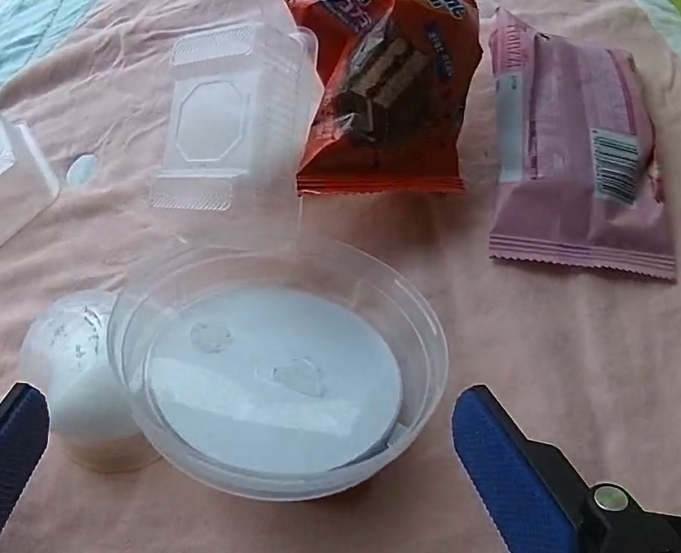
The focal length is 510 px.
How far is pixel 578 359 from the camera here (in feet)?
0.518

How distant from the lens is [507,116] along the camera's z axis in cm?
18.9

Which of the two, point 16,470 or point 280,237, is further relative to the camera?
point 280,237

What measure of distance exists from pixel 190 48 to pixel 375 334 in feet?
0.411

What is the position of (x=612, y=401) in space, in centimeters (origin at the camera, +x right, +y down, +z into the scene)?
(9.2, 4.2, 15.0)

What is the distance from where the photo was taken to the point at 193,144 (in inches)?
6.83

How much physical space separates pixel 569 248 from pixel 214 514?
15.2 cm

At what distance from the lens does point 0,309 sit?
0.634 ft

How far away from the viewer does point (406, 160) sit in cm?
17.4

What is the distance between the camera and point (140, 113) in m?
0.241

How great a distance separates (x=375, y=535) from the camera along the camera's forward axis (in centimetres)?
14.1

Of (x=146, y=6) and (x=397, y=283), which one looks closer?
(x=397, y=283)

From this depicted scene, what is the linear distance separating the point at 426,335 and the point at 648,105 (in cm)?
16.4

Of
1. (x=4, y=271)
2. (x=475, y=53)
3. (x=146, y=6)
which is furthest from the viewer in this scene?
(x=146, y=6)

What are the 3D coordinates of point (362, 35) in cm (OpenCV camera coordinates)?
(1.1, -8.6, 17.0)

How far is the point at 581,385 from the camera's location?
0.154 meters

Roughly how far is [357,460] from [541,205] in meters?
0.112

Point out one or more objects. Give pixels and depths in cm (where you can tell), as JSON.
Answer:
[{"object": "clear round bowl", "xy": [279, 365]}, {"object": "orange snack packet", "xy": [385, 78], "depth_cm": 16.5}, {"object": "pink packet", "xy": [577, 150], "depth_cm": 17.7}, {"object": "small white cup", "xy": [82, 365], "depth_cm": 14.1}]
